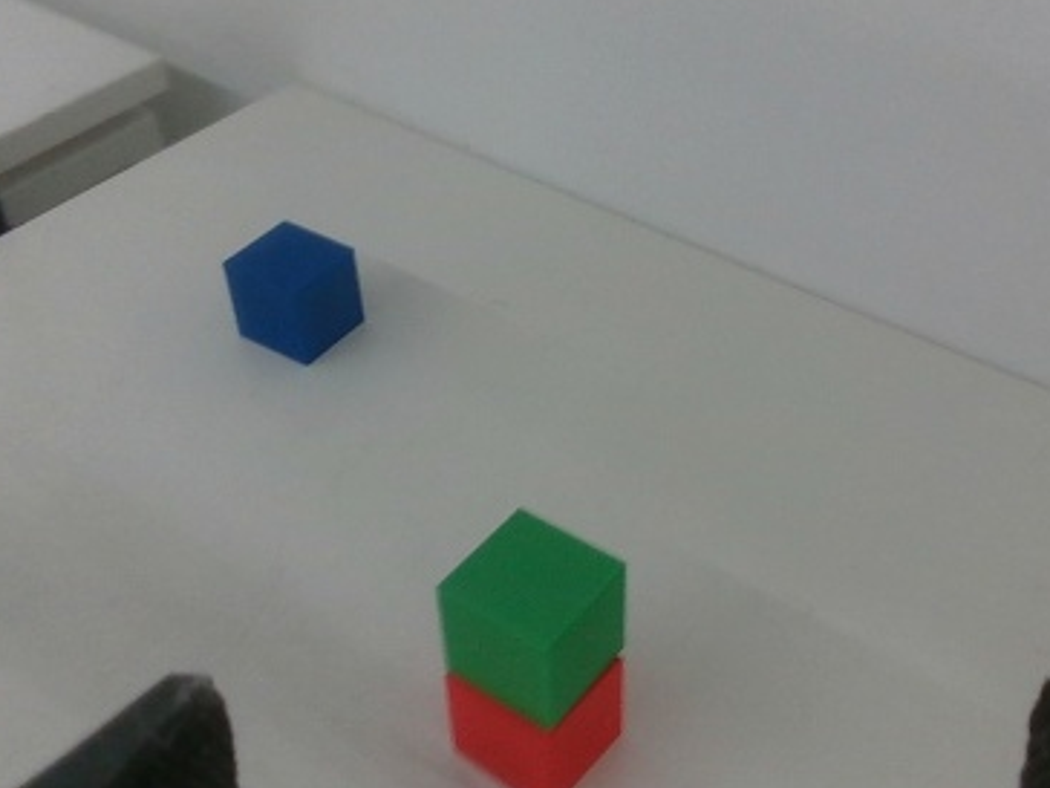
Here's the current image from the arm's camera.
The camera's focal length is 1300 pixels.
Which of the green cube near (535, 596) or the blue cube near (292, 290) would come nearer the other if slid leftward in the camera's view?
Answer: the green cube
To shift a digital zoom from framing the blue cube near (292, 290) to framing the green cube near (535, 596), which horizontal direction must the view pan in the image, left or right?
Answer: right
